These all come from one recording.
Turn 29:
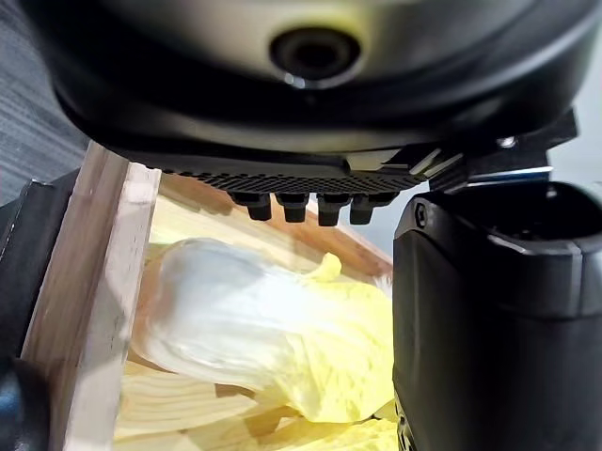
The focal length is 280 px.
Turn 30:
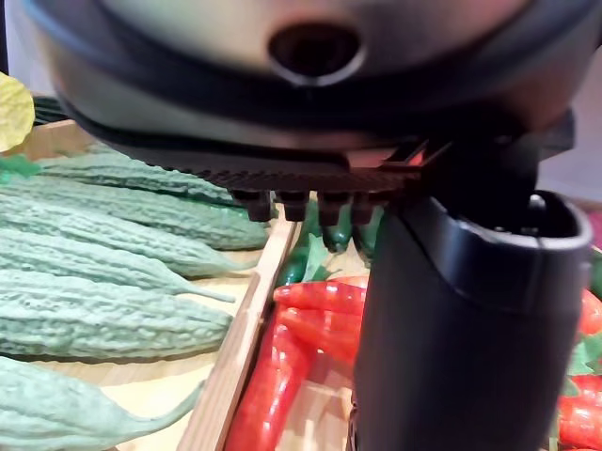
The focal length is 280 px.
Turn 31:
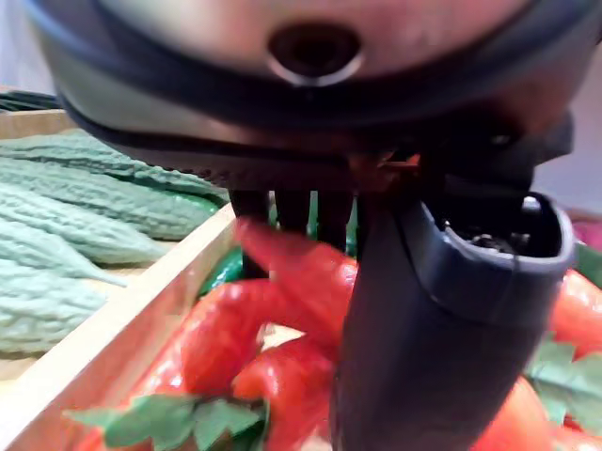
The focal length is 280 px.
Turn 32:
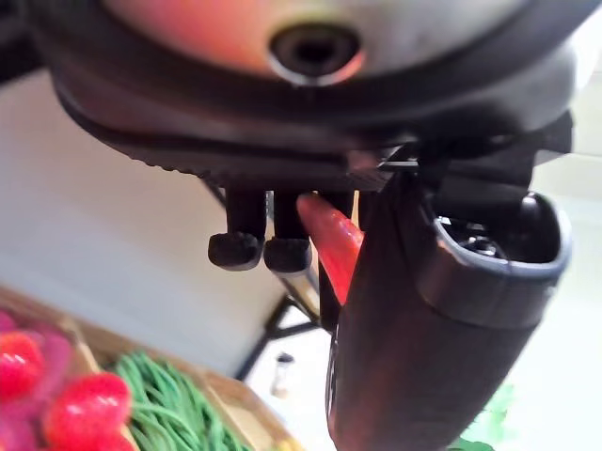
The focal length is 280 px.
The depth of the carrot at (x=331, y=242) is 9.3 centimetres.
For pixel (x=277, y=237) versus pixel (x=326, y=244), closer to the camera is pixel (x=326, y=244).
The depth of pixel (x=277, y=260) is 14.3 centimetres.
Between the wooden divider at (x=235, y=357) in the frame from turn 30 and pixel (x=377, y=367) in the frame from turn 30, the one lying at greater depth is the wooden divider at (x=235, y=357) in the frame from turn 30.
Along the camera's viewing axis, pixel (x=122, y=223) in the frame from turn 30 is 21.5 centimetres out.
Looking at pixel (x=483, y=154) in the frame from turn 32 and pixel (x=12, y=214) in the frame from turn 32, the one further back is pixel (x=12, y=214) in the frame from turn 32.
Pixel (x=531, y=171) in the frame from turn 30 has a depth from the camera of 5.2 centimetres.
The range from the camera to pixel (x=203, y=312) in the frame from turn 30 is 18.1 centimetres.
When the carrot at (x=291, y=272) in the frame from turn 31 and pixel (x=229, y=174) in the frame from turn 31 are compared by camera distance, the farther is the carrot at (x=291, y=272) in the frame from turn 31.
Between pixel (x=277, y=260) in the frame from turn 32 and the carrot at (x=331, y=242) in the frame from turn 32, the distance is 5.6 centimetres.
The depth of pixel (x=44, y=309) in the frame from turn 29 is 11.3 centimetres.
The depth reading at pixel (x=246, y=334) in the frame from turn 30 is 16.7 centimetres.
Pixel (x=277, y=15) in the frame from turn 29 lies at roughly 3.7 centimetres from the camera.
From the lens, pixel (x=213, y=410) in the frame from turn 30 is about 13.0 centimetres away.
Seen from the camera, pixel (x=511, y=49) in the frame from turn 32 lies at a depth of 3.8 centimetres.
